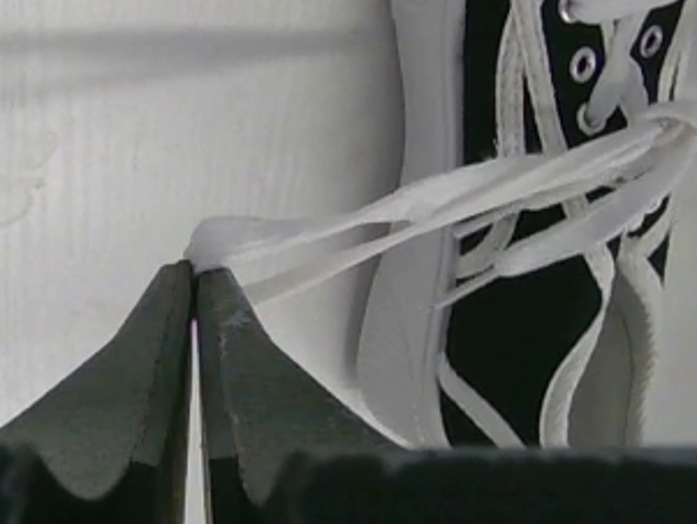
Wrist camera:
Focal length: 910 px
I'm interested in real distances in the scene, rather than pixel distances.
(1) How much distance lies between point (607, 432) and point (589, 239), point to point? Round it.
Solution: 8 cm
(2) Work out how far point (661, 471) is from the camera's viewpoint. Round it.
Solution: 4 cm
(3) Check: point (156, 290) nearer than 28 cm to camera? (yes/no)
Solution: yes
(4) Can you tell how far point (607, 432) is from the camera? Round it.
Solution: 31 cm
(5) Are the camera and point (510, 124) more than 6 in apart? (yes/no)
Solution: yes
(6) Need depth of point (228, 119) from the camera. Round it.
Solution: 24 cm
